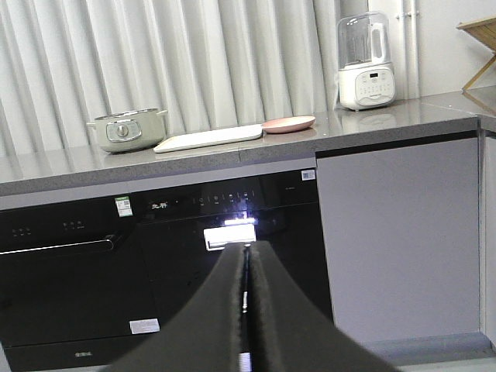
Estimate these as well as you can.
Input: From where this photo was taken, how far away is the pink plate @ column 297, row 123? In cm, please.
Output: 128.1 cm.
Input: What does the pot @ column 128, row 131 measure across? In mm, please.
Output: 140 mm.
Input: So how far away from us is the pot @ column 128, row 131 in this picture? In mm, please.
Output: 1375 mm.
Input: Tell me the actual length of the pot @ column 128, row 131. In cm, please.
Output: 24.3 cm.
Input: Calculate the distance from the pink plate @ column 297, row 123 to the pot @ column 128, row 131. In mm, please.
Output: 600 mm.
